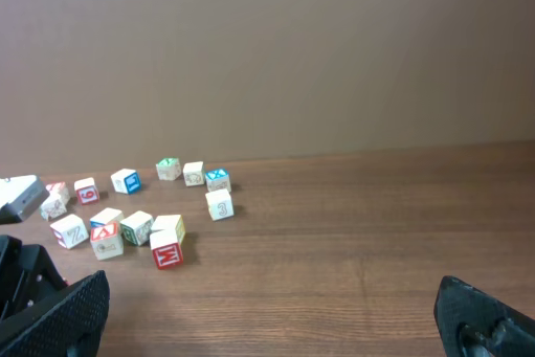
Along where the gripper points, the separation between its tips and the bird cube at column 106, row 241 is 25.7 cm.
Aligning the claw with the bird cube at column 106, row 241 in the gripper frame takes 19.9 cm left and 17.6 cm down.
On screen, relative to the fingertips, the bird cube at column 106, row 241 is higher.
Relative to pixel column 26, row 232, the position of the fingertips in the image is lower.
